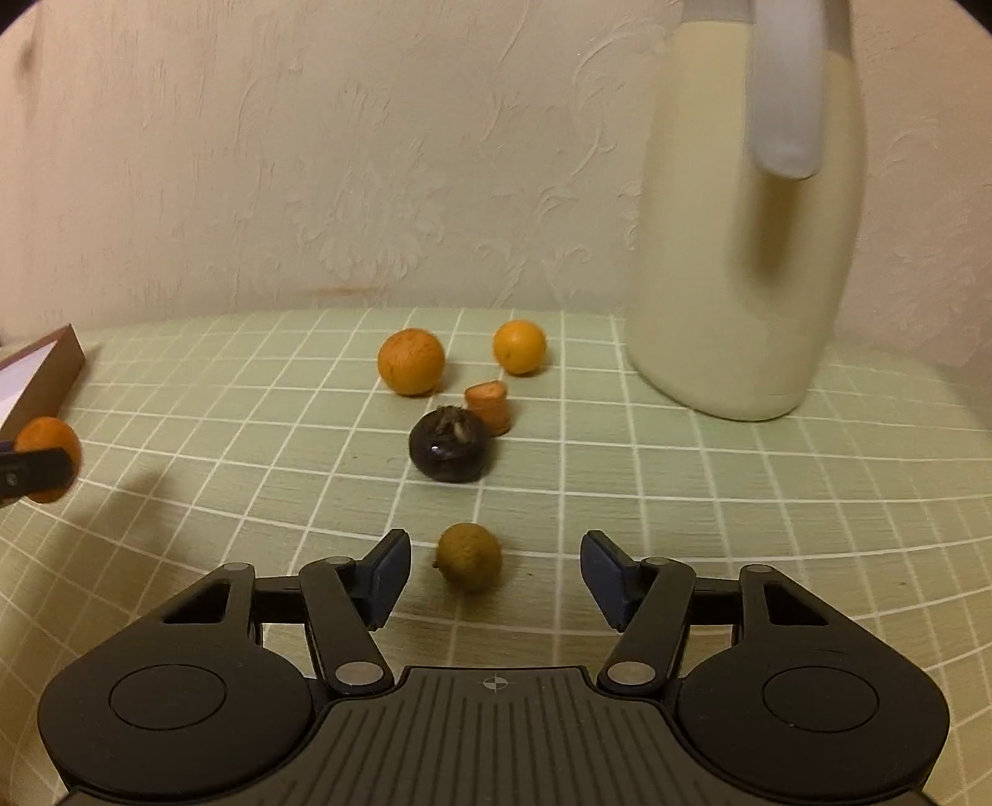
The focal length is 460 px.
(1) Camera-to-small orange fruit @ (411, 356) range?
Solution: 24.5 cm.
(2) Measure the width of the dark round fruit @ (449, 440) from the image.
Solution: 3.7 cm.
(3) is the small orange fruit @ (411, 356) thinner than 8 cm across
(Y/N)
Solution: Y.
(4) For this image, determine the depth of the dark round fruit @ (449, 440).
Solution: 20.7 cm.
